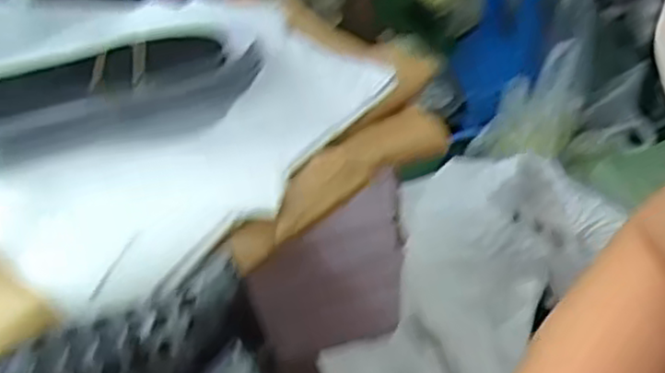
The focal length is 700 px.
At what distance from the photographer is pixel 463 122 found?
1.921 m

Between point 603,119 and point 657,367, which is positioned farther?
point 603,119

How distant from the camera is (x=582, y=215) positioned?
49.02 inches

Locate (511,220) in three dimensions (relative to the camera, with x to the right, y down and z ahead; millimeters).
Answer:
(295, 56, 1161)

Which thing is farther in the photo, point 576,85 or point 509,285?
point 576,85

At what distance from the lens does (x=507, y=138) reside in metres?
1.684

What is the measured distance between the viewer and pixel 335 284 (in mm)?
620

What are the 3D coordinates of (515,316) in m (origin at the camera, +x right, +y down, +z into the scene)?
(0.286, 0.204, 1.103)

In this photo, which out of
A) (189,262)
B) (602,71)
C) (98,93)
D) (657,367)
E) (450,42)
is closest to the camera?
(657,367)

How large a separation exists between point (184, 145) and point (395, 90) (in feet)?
0.627

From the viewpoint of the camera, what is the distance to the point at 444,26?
2259mm

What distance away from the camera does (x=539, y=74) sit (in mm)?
1575

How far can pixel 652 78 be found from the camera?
167.1 centimetres

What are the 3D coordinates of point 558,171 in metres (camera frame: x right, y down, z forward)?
(0.410, -0.027, 1.283)

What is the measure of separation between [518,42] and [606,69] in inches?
9.59

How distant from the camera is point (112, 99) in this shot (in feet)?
1.739

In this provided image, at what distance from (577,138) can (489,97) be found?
32.5 centimetres

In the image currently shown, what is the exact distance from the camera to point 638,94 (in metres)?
1.657

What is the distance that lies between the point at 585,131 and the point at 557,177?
1.279 ft

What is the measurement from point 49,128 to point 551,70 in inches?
49.26

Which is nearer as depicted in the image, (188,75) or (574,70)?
(188,75)

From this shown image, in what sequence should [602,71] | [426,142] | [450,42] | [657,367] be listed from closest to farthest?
1. [657,367]
2. [426,142]
3. [602,71]
4. [450,42]

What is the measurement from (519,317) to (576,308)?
793 millimetres
